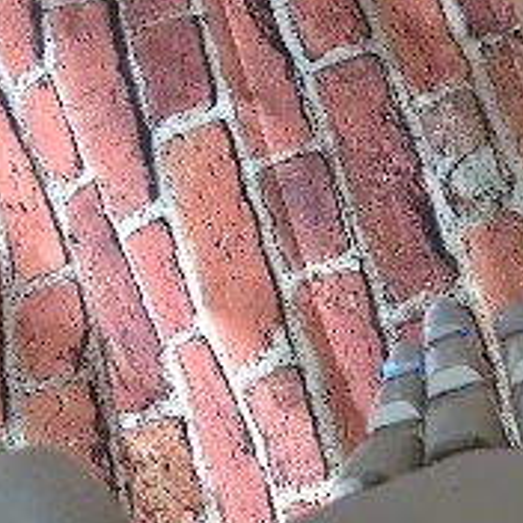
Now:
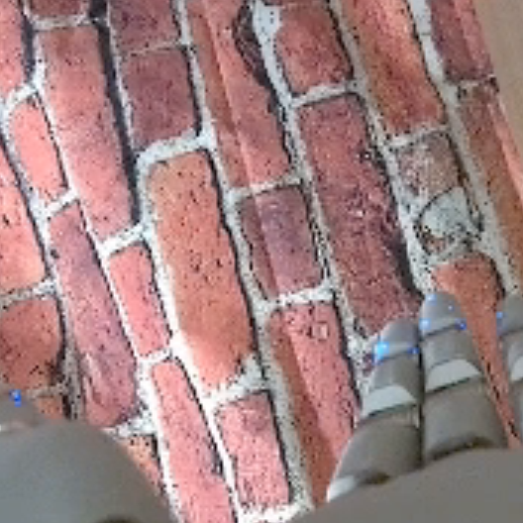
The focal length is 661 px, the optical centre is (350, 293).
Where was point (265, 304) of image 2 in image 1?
[291, 277]
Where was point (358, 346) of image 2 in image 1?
[388, 315]
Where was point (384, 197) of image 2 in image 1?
[409, 159]
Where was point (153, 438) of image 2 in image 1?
[181, 420]
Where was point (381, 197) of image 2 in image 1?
[406, 159]
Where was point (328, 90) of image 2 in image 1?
[346, 53]
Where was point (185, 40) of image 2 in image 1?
[196, 9]
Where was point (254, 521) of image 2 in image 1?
[289, 500]
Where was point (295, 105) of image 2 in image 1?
[313, 70]
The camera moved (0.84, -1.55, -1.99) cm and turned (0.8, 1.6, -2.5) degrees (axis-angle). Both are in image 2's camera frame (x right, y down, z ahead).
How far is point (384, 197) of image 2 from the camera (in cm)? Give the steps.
Same point in image 1: (409, 159)
Lens distortion: small, but non-square pixels can throw off triangulation
Depth by eye ≈ 55.3 cm
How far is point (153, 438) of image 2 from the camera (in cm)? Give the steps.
Same point in image 1: (181, 420)
Lens distortion: small, but non-square pixels can throw off triangulation
Depth by eye ≈ 57.6 cm
